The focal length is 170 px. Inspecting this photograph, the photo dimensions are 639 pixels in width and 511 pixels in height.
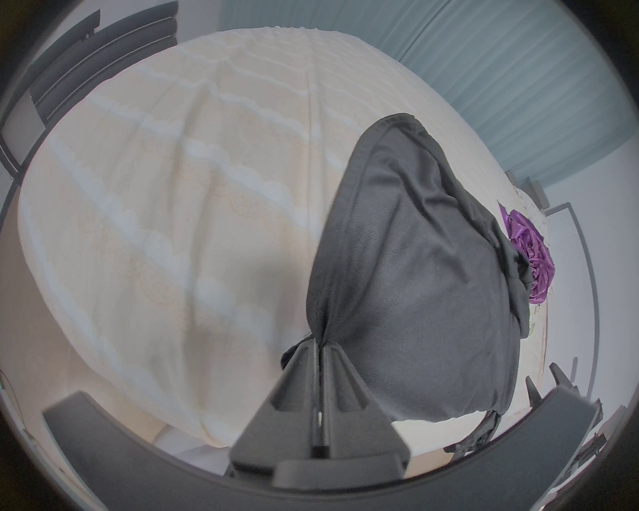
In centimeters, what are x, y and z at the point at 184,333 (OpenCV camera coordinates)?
(-7.1, 4.2, 7.2)

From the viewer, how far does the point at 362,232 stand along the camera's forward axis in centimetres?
12.8

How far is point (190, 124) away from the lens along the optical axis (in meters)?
0.10

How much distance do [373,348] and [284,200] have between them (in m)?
0.12

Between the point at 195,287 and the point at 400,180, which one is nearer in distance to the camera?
the point at 195,287

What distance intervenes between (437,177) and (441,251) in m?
0.10

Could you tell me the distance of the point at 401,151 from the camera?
0.597 feet

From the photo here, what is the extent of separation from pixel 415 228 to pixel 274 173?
13.4cm

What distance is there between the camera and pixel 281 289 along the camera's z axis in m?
0.10

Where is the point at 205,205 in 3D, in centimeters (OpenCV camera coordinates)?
(-7.1, -3.2, 9.4)

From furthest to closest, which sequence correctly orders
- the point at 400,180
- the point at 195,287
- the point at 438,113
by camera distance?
the point at 438,113, the point at 400,180, the point at 195,287

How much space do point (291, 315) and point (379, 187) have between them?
0.13 metres

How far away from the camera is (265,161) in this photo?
0.387 feet

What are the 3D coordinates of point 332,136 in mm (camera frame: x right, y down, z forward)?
(13, -118, 151)

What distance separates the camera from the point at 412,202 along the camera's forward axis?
16.2 centimetres

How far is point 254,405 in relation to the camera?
75 millimetres

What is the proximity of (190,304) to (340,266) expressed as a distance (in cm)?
9.3

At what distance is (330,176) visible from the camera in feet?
0.44

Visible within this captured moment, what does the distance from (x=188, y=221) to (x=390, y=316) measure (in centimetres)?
15.4

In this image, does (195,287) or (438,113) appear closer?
(195,287)

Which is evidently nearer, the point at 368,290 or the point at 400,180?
the point at 368,290

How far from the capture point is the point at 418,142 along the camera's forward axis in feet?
0.65

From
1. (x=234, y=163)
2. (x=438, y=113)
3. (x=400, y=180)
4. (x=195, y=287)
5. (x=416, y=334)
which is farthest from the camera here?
(x=438, y=113)
